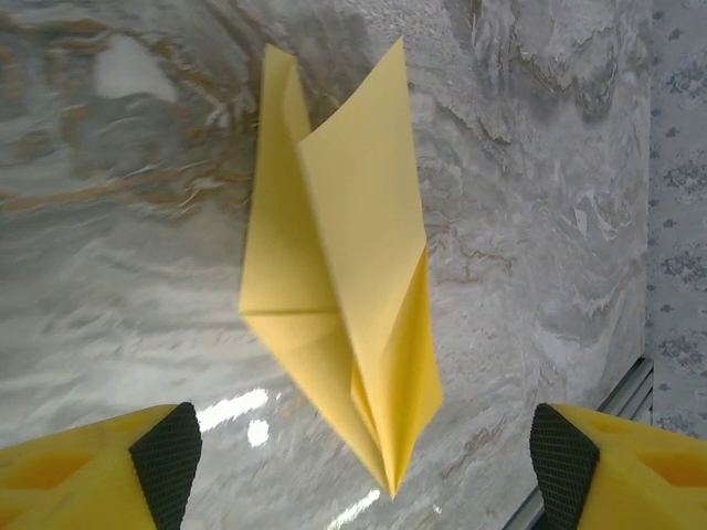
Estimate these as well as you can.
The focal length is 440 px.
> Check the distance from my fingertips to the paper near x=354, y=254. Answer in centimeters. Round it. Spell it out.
Six centimetres.
